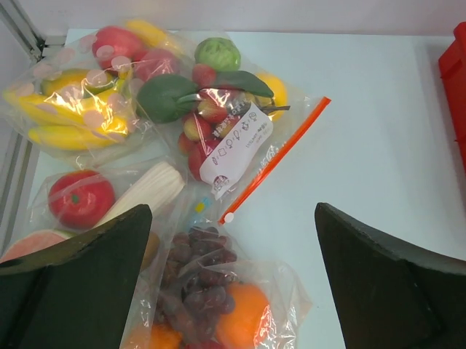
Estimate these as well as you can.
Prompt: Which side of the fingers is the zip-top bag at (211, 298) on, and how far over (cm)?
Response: Left: 2.2 cm.

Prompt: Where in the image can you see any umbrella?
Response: No umbrella in view, so I can't say.

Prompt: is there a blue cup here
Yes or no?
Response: No.

